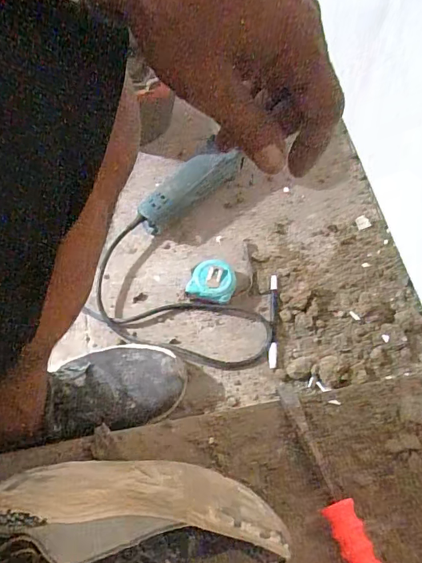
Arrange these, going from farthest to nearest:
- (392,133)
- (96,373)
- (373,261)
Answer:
(392,133), (373,261), (96,373)

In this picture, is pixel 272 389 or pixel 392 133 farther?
pixel 392 133

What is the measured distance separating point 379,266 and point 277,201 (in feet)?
0.65

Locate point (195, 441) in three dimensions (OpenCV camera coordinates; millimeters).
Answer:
(-18, 181, 502)

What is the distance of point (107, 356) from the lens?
591 mm

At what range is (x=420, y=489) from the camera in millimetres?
494

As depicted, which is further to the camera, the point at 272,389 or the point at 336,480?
the point at 272,389

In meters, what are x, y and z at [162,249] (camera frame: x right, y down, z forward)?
(-0.077, -0.051, 0.707)

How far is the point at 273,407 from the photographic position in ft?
1.70

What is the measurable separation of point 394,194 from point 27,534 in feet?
2.76

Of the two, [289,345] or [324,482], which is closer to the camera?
[324,482]

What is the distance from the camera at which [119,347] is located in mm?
617

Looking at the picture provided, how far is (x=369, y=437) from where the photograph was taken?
1.681 feet

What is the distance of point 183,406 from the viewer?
60.8cm

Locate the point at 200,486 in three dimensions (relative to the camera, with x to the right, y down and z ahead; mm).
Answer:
(-10, 191, 414)

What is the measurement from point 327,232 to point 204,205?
0.683 feet

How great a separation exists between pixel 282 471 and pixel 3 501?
0.926ft

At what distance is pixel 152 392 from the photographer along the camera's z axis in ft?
1.87

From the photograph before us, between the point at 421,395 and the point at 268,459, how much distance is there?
0.21 metres

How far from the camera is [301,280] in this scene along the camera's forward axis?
692 mm

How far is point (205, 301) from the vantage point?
0.66 metres

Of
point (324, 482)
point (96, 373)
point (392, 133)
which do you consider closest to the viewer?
point (324, 482)

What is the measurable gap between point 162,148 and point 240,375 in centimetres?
41.5
